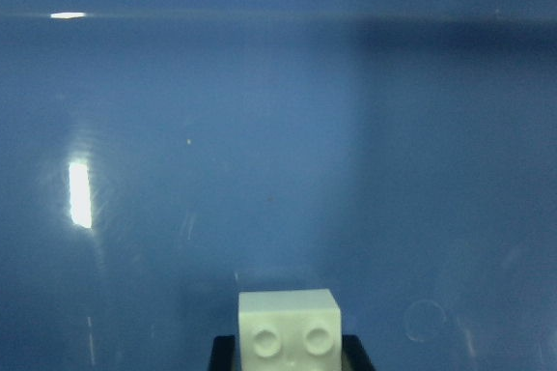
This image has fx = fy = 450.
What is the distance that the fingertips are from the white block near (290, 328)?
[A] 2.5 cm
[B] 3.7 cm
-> A
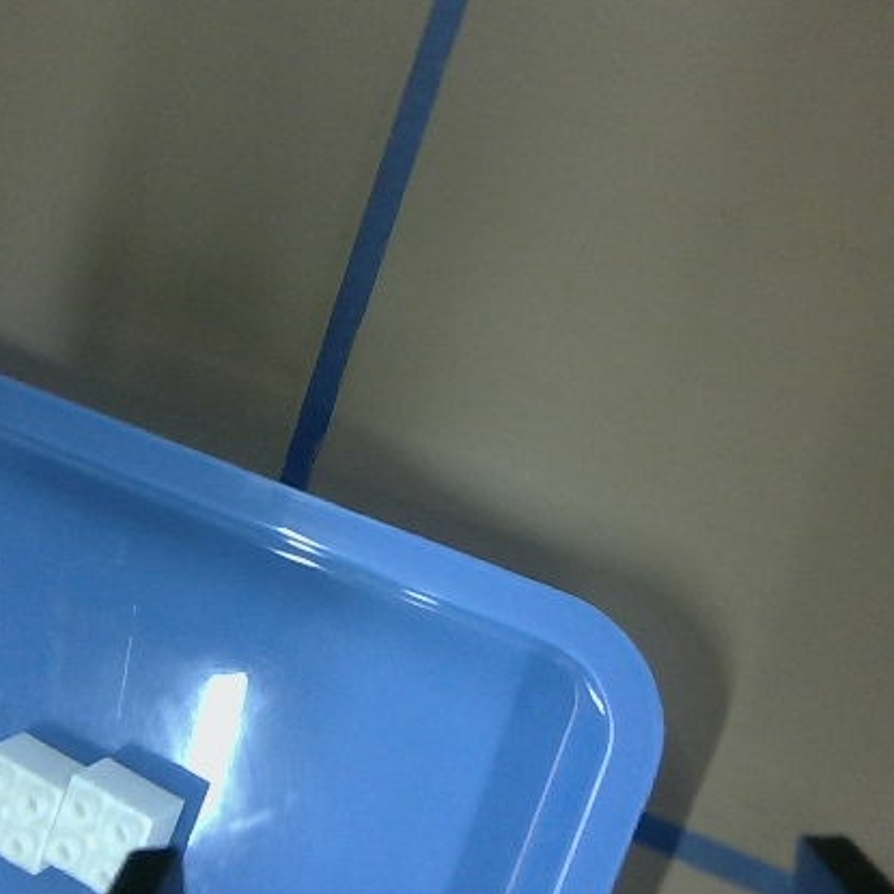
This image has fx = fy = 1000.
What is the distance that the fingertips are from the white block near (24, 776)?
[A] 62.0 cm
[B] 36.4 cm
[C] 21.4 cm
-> C
